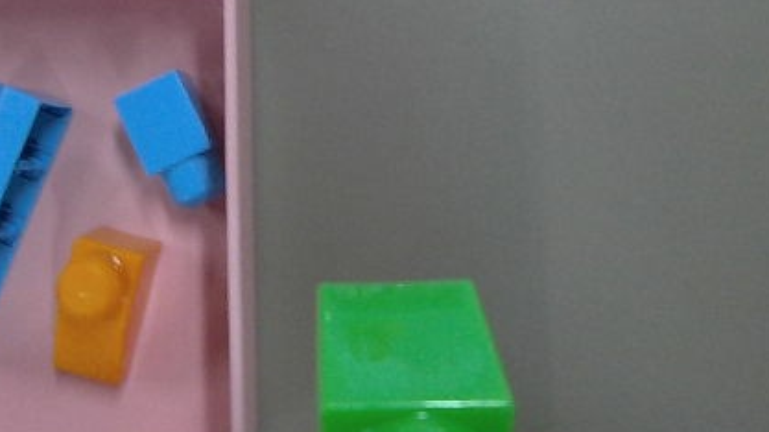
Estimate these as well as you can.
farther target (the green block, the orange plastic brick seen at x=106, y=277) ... orange plastic brick
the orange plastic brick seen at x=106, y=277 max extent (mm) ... 64
